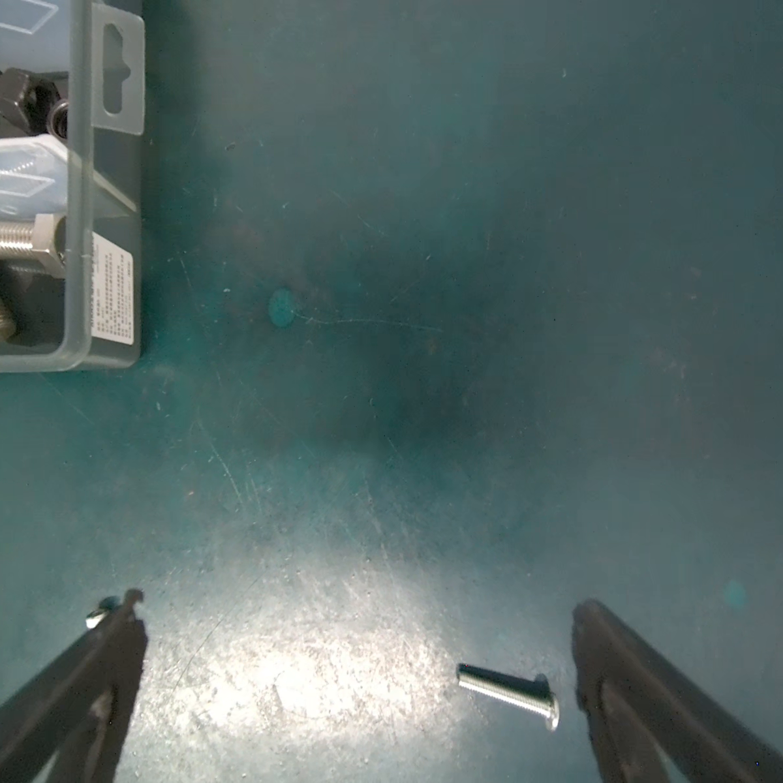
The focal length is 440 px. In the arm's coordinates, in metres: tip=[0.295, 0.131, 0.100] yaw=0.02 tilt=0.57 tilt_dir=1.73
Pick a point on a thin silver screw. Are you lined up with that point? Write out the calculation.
Thin silver screw: at (510, 693)
Going straight down, the gripper lands at: (369, 529)
Error right in the image ≈ 0.055 m
Error up in the image ≈ -0.059 m
Image right, in the arm's axes = (cos(yaw), sin(yaw)) = (cos(0.02), sin(0.02)) = (1.000, 0.020)
Image up, in the arm's axes = (-sin(yaw), cos(yaw)) = (-0.020, 1.000)
Move = error right · image right + error up · image up = 0.055 · (1.000, 0.020) + (-0.059) · (-0.020, 1.000) = (0.056, -0.058) m
New position = tip + move = (0.295, 0.131) + (0.056, -0.058) = (0.351, 0.073) m
Distance to move = √(0.056² + (-0.058)²) = 0.081 m
Lined up (within 0.02 m)? 0.081 ≥ 0.02, so no
